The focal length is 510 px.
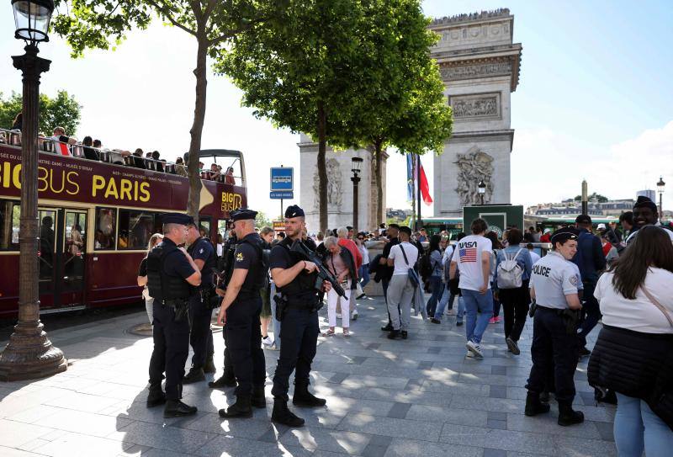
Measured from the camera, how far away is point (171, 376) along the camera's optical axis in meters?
4.97

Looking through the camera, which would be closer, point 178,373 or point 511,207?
point 178,373

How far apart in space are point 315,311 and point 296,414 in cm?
103

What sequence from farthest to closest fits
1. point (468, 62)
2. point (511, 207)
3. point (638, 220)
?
point (468, 62), point (511, 207), point (638, 220)

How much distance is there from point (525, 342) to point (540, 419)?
3814mm

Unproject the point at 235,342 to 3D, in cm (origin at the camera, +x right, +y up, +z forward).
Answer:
(-96, -110, 490)

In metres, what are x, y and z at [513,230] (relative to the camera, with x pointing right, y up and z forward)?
(2.66, -0.03, 7.66)

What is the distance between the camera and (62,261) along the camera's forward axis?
1056cm

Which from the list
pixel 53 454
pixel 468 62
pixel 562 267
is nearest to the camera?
pixel 53 454

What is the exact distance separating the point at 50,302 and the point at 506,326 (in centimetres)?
870

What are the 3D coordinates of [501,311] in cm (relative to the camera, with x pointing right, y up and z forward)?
(402, -203, 1243)

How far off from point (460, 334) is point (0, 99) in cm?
4519

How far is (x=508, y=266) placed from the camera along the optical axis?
756cm

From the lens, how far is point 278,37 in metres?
12.0

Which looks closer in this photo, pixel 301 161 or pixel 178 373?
pixel 178 373

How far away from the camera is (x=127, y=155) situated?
1195 centimetres

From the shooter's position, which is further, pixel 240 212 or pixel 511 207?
pixel 511 207

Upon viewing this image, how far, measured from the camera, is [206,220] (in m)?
14.8

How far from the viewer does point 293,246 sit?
4902 mm

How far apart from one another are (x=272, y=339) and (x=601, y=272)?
512 cm

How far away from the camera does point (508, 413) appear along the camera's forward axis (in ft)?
16.6

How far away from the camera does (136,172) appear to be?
478 inches

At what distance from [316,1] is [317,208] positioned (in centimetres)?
2360
